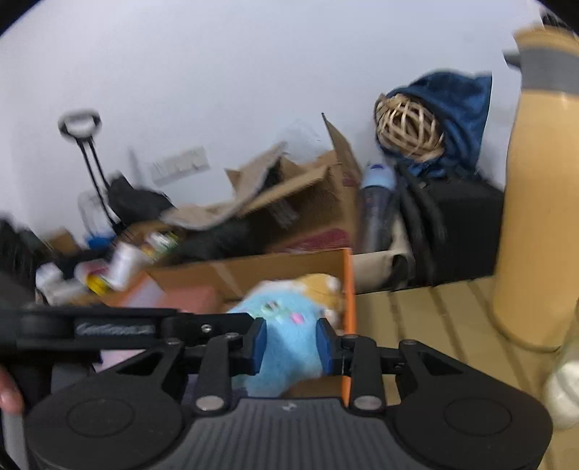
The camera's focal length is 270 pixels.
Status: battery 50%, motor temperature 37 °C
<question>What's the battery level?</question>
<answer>50%</answer>
<question>Give me the depth of the point at (x=409, y=127). In millimetres, please. No need to be exact. Reply in plain English.</question>
<answer>Seen from the camera, the point at (x=409, y=127) lies at a depth of 566 millimetres.</answer>
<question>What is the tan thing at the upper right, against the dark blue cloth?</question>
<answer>A coil of rope.</answer>
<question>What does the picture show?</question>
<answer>It shows a black gripper in front of a cluttered area with cardboard boxes, a light blue item, coiled rope and a dark blue cloth.</answer>
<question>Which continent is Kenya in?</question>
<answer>Kenya is in Africa.</answer>
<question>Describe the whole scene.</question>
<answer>A black gripper reaches in from the bottom of the view, in front of an open cardboard box holding a light blue, soft-looking item and other things. Behind it are another open cardboard box, a coil of tan rope and a dark blue cloth against a pale wall. A wooden slatted surface and a tall tan cylinder are on the right.</answer>
